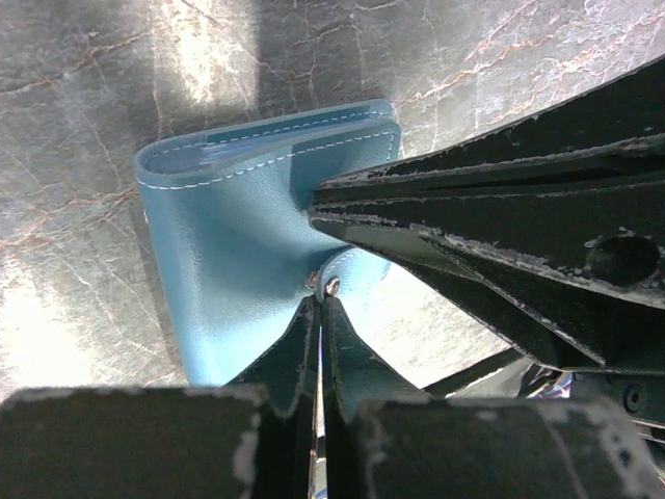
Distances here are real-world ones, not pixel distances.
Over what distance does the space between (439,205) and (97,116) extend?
78 mm

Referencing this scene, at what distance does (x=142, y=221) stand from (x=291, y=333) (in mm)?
53

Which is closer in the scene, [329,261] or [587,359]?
[587,359]

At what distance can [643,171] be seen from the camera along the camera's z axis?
71 millimetres

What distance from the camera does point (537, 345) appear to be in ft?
0.39

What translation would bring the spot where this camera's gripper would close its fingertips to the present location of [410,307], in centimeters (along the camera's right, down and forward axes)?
(4.4, 1.1, 8.5)

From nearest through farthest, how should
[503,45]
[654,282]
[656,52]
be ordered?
[654,282] → [503,45] → [656,52]

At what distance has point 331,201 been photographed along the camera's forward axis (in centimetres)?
11.9

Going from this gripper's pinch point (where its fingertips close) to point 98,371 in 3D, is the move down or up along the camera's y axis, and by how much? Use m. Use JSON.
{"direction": "down", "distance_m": 0.022}

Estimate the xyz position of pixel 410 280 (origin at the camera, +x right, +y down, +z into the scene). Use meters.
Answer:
(0.037, 0.015, 0.216)

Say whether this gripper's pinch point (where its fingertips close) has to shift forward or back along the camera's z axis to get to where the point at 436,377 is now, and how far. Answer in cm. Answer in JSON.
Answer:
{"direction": "forward", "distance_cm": 17.3}

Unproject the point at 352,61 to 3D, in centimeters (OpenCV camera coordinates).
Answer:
(0.6, -5.2, 12.5)

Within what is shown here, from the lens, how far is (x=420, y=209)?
9.6 centimetres

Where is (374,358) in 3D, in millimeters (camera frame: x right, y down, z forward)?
(9, 23, 95)

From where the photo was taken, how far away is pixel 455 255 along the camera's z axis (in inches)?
4.03

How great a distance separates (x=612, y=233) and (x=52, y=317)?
0.14 m

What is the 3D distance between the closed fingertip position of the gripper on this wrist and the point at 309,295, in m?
0.008

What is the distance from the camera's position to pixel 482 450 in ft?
0.10

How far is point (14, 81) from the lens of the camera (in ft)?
0.29

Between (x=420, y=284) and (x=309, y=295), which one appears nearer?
(x=309, y=295)

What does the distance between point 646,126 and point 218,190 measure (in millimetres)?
86

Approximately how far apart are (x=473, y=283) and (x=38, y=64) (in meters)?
0.11

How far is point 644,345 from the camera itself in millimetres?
90

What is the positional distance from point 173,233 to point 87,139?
2.8 centimetres

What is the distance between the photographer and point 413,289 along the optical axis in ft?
0.73

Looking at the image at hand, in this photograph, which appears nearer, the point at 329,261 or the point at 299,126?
the point at 299,126

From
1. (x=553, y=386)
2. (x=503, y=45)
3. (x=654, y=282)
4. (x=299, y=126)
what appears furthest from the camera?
(x=553, y=386)
